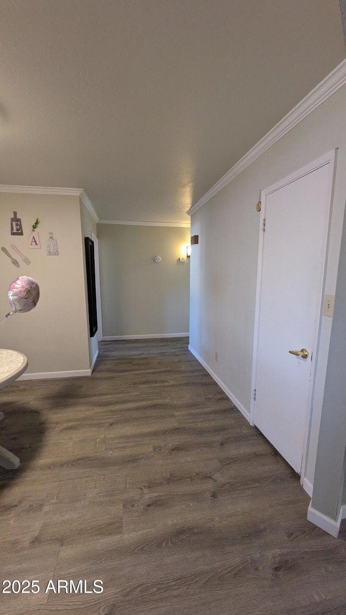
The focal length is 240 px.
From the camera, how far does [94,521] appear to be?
55.4 inches

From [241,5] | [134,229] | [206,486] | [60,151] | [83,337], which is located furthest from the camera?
[134,229]

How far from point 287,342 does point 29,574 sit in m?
1.94

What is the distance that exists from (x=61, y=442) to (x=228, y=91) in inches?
111

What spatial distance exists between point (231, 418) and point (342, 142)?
2304mm

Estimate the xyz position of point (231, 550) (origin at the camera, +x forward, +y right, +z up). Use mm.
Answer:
(1260, 310, -1286)

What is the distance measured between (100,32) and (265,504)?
2.66m

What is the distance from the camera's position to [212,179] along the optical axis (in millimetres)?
2707

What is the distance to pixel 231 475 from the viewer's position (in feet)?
5.66

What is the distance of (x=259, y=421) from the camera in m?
2.16

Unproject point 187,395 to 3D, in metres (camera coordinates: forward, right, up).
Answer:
(2.83, 0.18, -1.05)

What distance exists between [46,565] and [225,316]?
2.38 m

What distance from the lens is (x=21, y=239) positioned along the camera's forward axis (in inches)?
116

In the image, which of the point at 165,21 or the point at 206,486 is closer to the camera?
the point at 165,21

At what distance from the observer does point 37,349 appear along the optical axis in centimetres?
320

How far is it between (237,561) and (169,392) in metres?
1.75

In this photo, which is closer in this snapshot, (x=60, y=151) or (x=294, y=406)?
(x=294, y=406)

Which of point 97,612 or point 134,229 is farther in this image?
point 134,229

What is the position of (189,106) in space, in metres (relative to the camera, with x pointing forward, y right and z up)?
(1.51, 0.10, 1.27)

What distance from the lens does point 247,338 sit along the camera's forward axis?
91.5 inches

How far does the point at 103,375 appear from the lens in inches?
134

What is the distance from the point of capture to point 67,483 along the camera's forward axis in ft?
5.46

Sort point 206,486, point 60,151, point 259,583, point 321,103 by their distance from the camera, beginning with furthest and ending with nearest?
point 60,151 → point 206,486 → point 321,103 → point 259,583
